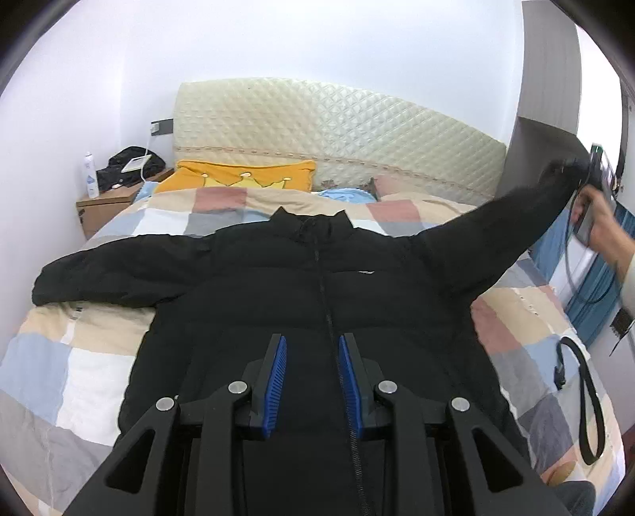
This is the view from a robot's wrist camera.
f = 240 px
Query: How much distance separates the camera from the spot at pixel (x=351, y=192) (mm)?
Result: approximately 986 mm
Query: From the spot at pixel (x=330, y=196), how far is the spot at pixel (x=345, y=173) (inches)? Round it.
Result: approximately 8 in
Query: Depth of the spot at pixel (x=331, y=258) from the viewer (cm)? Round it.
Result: approximately 54 cm
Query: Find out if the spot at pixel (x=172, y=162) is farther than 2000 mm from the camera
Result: nope
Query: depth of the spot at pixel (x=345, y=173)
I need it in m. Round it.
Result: approximately 1.06 m
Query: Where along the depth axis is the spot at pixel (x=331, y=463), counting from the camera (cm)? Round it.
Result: approximately 20 cm
